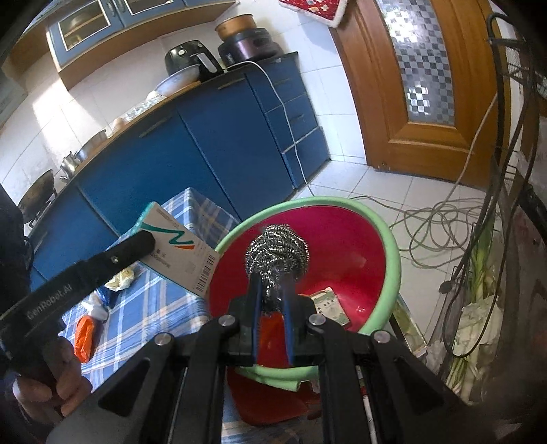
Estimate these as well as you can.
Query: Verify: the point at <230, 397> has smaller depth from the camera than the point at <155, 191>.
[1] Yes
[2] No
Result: 1
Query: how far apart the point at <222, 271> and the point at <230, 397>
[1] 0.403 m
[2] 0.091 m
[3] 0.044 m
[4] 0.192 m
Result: 4
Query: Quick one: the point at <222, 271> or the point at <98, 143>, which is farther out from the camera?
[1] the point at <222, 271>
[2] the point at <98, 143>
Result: 2
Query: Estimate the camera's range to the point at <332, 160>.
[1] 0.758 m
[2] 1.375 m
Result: 2
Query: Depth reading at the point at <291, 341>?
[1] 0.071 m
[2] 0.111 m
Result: 1
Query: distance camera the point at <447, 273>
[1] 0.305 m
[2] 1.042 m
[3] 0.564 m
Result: 3
